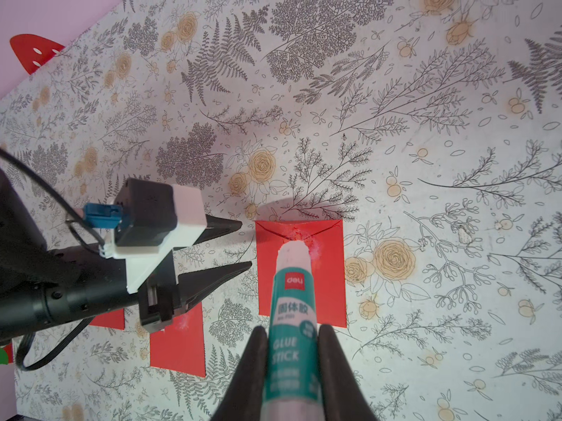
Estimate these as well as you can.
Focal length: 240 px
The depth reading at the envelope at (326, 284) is 10.6 inches.
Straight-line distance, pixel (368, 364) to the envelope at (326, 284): 3.4 inches.
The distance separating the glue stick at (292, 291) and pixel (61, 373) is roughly 26.3 inches.
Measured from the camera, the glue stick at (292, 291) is 3.9 inches away.
